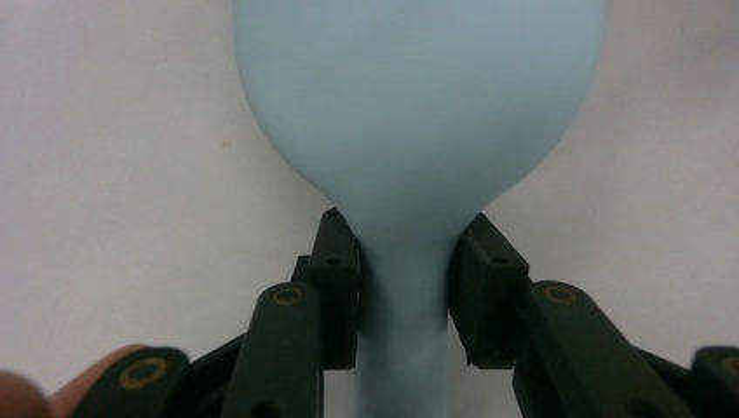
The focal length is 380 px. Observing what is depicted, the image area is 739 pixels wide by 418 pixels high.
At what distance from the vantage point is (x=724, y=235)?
112 millimetres

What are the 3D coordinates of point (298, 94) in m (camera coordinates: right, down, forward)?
(-0.012, -0.020, 0.067)

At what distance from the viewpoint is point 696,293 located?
0.374ft

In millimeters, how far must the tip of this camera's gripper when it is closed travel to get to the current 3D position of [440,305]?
32

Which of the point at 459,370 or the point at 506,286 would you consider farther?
the point at 459,370

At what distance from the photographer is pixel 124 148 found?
0.369 ft

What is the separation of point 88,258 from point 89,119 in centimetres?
4.3

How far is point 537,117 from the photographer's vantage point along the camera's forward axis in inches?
2.58

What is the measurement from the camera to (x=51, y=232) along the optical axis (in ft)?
0.38

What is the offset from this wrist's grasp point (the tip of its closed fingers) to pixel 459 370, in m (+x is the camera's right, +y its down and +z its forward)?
(0.018, 0.044, 0.005)

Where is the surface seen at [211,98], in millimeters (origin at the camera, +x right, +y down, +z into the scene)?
(-46, -32, 111)

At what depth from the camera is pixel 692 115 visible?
4.28 inches

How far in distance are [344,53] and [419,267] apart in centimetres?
4.4

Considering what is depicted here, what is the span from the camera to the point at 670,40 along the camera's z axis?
107 mm

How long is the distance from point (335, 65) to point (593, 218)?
0.301ft

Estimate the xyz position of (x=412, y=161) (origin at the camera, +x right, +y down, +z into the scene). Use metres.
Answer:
(0.008, -0.008, 0.067)

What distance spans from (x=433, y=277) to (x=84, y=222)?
10.7cm

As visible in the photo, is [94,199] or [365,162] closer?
[365,162]

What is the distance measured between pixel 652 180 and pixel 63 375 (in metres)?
0.19

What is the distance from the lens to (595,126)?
110 mm

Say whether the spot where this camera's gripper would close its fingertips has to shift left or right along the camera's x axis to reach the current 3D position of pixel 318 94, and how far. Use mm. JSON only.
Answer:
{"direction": "left", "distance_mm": 19}

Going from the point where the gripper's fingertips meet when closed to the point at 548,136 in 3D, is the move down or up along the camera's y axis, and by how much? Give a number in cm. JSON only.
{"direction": "up", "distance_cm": 2.0}

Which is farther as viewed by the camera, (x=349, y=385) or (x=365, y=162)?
(x=349, y=385)

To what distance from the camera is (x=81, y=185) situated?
11.4 centimetres

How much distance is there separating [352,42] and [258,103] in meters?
0.02
